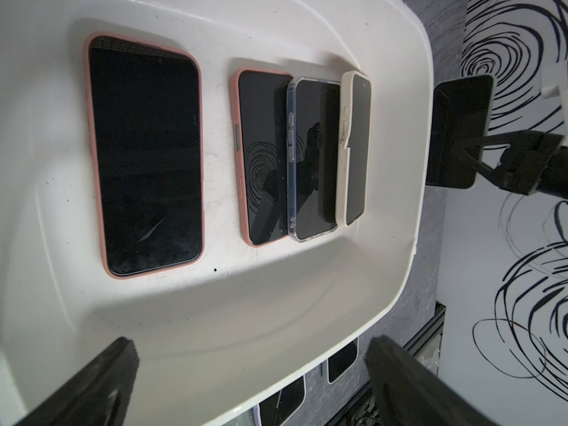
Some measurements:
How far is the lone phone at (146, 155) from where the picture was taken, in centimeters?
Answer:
roughly 17.5 centimeters
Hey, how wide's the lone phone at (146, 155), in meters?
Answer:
roughly 0.070 meters
